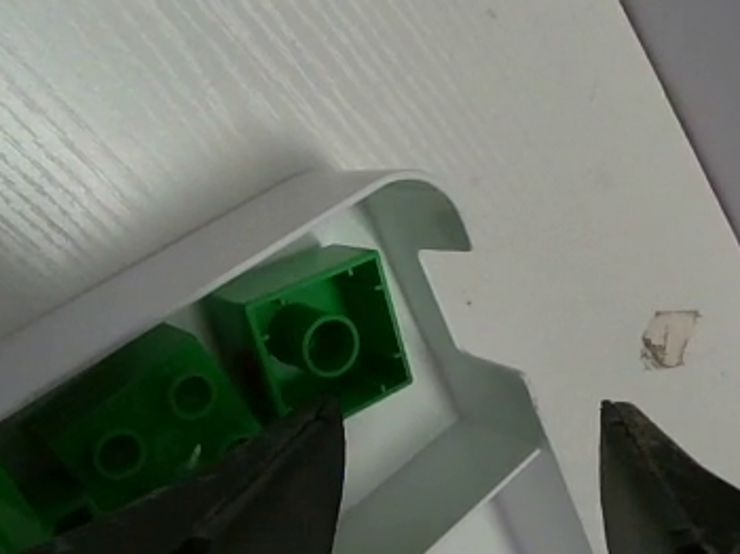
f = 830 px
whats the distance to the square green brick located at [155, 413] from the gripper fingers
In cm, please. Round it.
Around 6 centimetres, I'd say.
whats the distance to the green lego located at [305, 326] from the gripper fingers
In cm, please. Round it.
Around 4 centimetres, I'd say.
